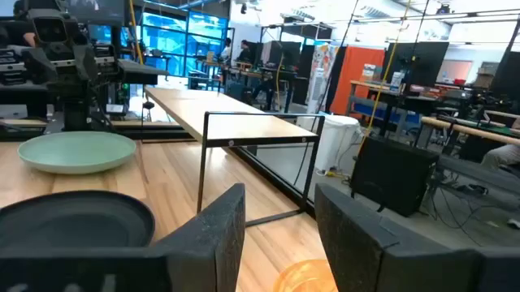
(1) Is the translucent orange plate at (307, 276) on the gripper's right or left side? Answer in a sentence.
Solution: In this image, the translucent orange plate at (307, 276) sits on the gripper's right.
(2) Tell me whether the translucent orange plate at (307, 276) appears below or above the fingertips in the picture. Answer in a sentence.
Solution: In the picture, the translucent orange plate at (307, 276) is below the fingertips.
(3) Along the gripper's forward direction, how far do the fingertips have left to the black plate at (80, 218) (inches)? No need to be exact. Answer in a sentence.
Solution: The along-axis distance from the fingertips to the black plate at (80, 218) works out to 8 inches.
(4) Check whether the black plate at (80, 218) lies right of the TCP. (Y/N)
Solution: N
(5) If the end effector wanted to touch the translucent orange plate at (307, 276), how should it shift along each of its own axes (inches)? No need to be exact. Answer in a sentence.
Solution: Using the gripper's own axes, the move from the fingertips to the translucent orange plate at (307, 276) is 2 inches to the right, 8 inches down and 6 inches forward.
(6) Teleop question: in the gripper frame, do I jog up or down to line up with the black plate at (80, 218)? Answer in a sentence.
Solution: For pointing at the black plate at (80, 218), the required vertical shift in the tool frame is down.
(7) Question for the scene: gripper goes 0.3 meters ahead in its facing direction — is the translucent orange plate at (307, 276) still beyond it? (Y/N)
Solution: N
